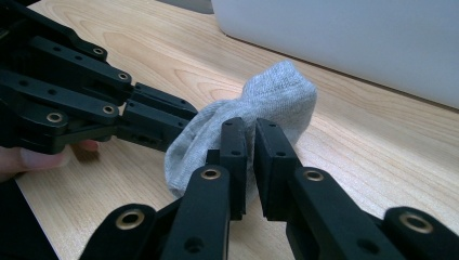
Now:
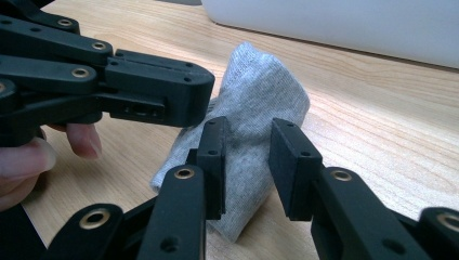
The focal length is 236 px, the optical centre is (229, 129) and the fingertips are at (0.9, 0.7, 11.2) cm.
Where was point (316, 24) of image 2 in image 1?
[324, 50]
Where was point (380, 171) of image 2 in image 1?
[374, 197]
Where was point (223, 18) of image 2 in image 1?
[234, 32]
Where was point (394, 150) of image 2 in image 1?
[387, 177]
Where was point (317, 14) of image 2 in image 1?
[326, 41]
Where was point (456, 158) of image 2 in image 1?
[441, 191]
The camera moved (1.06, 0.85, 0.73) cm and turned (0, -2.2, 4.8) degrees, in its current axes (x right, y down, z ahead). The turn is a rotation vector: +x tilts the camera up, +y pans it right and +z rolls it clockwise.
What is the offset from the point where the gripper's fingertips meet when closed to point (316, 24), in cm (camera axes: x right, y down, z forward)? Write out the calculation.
Same point in image 1: (324, 50)
Lens distortion: small
Without the rotation = (324, 50) rotated by (0, 2.2, -4.8) degrees = (328, 41)
Disparity in y = 41 - 24 = 17 px
Pixels from centre = 41 - 129 = -88 px
Depth = (focal length * move down - pixels from centre * move ahead) / disparity = (236 * 0.85 - (-88) * 0.73) / 17 = (200.6 - (-64.24)) / 17 = 264.84 / 17 = 15.6 cm
Right of the camera = (x - centre x) * depth / focal length = (316 - 229) * 15.6 / 236 = 5.8 cm
Down from the camera = (y - centre y) * depth / focal length = (24 - 129) * 15.6 / 236 = -6.9 cm
From the fingertips = (right, down, depth) - fingertips = (5.8, -6.9, 15.6) - (0.9, 0.7, 11.2) = (4.9, -7.6, 4.4) cm
Would the fingertips close on that exact spot? no
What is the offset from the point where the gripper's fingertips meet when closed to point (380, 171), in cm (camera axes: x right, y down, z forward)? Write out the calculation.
Same point in image 1: (374, 197)
Lens distortion: small
Without the rotation = (374, 197) rotated by (0, 2.2, -4.8) degrees = (392, 186)
Disparity in y = 186 - 171 = 15 px
Pixels from centre = 186 - 129 = 57 px
Depth = (focal length * move down - pixels from centre * move ahead) / disparity = (236 * 0.85 - 57 * 0.73) / 15 = (200.6 - 41.61) / 15 = 158.99 / 15 = 10.6 cm
Right of the camera = (x - centre x) * depth / focal length = (380 - 229) * 10.6 / 236 = 6.8 cm
Down from the camera = (y - centre y) * depth / focal length = (171 - 129) * 10.6 / 236 = 1.9 cm
From the fingertips = (right, down, depth) - fingertips = (6.8, 1.9, 10.6) - (0.9, 0.7, 11.2) = (5.9, 1.2, -0.6) cm
Would the fingertips close on that exact spot? no
